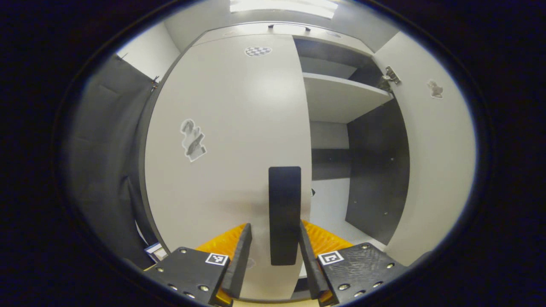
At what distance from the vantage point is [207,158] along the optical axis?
0.163 m

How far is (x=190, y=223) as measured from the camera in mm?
157

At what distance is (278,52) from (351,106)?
0.576 feet

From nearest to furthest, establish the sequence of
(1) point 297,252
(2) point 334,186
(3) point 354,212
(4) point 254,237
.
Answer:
(1) point 297,252
(4) point 254,237
(3) point 354,212
(2) point 334,186

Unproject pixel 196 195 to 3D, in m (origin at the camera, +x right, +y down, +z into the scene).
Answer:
(-0.103, 0.061, 0.161)

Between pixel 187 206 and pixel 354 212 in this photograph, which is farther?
pixel 354 212

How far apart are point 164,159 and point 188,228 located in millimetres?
129

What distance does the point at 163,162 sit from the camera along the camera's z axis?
0.164 metres

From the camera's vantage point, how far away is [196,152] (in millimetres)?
162

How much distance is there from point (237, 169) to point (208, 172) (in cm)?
4.1

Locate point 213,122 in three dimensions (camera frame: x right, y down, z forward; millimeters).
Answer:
(-79, -51, 167)

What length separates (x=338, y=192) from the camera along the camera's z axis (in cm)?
31.1

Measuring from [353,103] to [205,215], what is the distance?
0.317 meters

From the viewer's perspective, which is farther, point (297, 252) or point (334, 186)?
point (334, 186)

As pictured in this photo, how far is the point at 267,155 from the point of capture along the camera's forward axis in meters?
0.161

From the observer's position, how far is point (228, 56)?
0.176 m

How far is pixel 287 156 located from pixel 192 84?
0.677 feet

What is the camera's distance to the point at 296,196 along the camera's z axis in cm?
12.3

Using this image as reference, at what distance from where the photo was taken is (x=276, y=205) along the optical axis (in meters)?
0.123

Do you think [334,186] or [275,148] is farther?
[334,186]

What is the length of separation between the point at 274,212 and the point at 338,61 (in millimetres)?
321

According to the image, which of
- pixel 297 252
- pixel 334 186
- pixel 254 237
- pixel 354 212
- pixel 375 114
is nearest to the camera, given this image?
pixel 297 252

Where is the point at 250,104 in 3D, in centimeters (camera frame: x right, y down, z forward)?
(-2.8, -7.8, 16.8)
